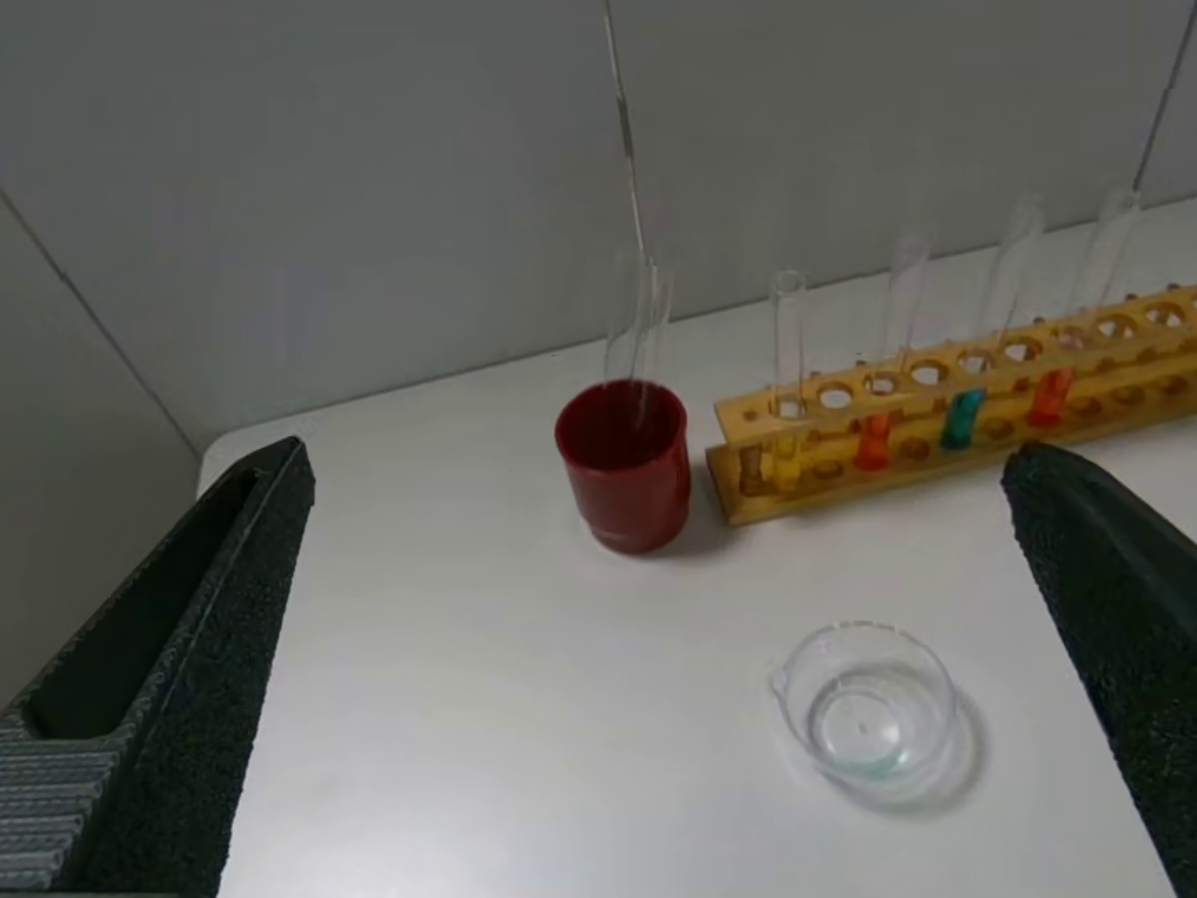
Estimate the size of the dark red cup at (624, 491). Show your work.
Real span ≈ 11.0 cm
Opposite edges: (618, 382), (628, 552)
Apparent span = sqrt((628 - 618)^2 + (552 - 382)^2) = 170 px
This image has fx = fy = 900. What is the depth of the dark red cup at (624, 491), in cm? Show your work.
Distance from the camera = focal length * real span / apparent span = 900 * 11.0 / 170 = 58.2 cm
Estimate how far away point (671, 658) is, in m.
0.54
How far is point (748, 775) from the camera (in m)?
0.48
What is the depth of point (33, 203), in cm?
58.0
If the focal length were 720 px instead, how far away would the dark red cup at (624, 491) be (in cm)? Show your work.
Distance from the camera = focal length * real span / apparent span = 720 * 11.0 / 170 = 46.6 cm
